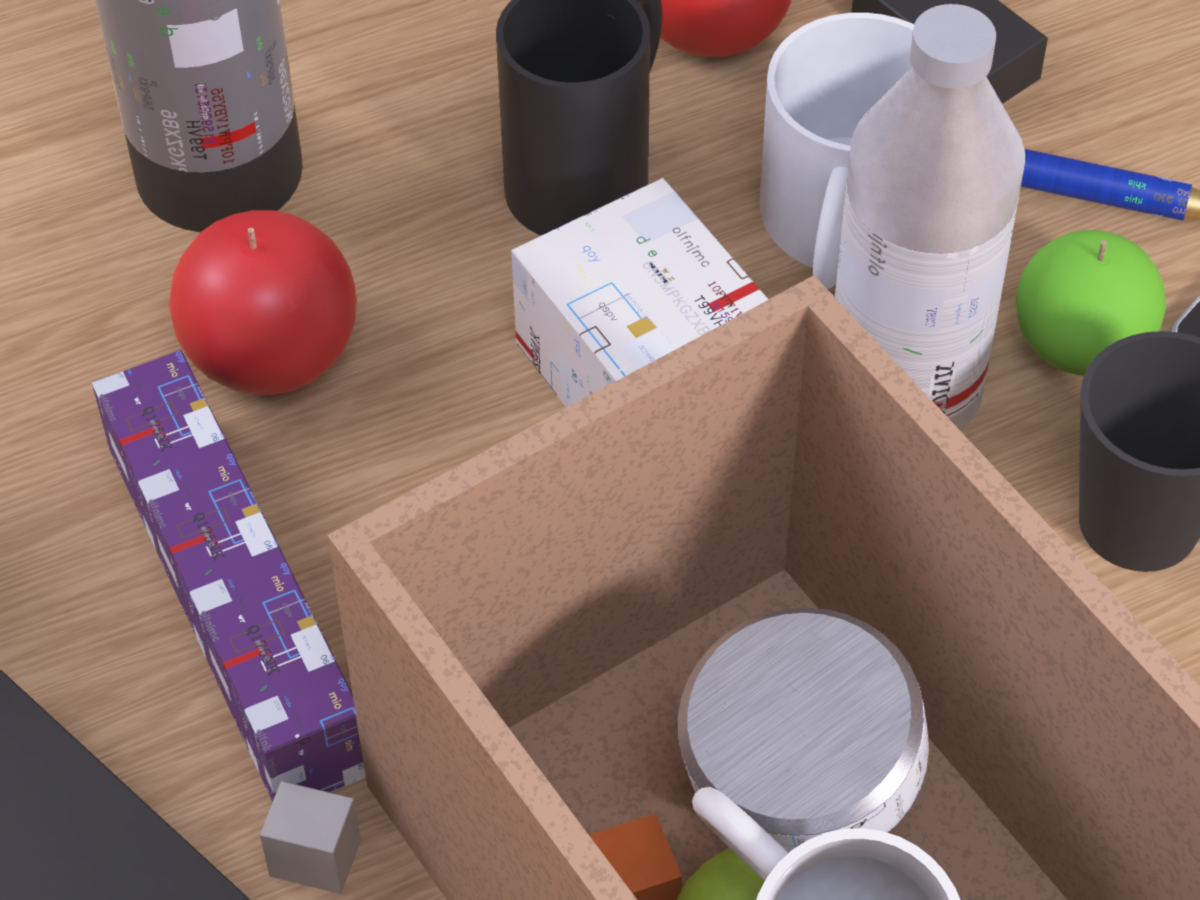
Determine whether the mug @ (576, 123) is positioned farther from the camera than the can @ (806, 725). (yes/no) -> Yes
Determine whether the bottle @ (934, 211) is positioned farther from the camera than the surface at (494, 219). (yes/no) -> No
Determine whether the surface at (733, 270) is positioned farther from the camera than the surface at (1066, 691). (yes/no) -> Yes
How far back from the lens is the surface at (1124, 461)? (Unit: centimeters) Just the number. -> 99.9
